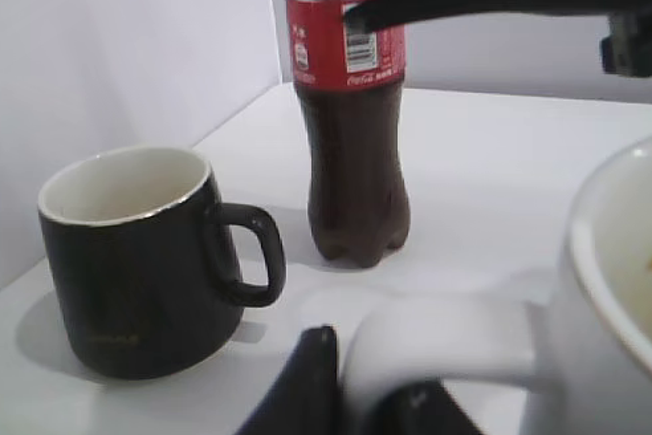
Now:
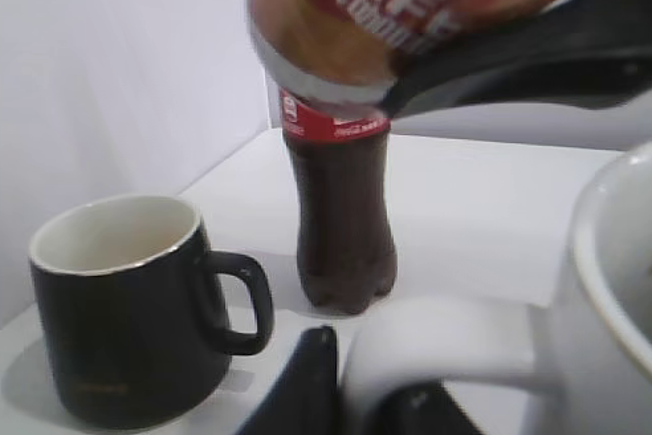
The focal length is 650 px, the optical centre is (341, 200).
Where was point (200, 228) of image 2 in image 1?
[210, 179]
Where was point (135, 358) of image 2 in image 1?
[146, 310]
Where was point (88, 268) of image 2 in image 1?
[97, 219]
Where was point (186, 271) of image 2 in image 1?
[196, 222]
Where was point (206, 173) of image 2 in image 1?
[216, 127]
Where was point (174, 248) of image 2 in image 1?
[184, 199]
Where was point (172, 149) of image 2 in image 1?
[182, 102]
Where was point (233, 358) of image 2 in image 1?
[245, 310]
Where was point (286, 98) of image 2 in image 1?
[298, 46]
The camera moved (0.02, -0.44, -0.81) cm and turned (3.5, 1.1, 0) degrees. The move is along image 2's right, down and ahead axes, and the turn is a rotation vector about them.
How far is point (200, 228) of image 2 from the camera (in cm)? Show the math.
Match in image 1: (210, 179)
Lens distortion: small
Corrected for the turn = (210, 179) rotated by (-3.5, -1.1, 0) degrees = (197, 219)
Shift in y = 219 − 228 = -9 px, too small to triangulate
Depth by eye ≈ 32.3 cm
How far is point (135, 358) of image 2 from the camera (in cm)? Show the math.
Match in image 1: (146, 310)
Lens distortion: small
Corrected for the turn = (146, 310) rotated by (-3.5, -1.1, 0) degrees = (130, 352)
Shift in y = 352 − 358 = -6 px, too small to triangulate
Depth by eye ≈ 30.1 cm
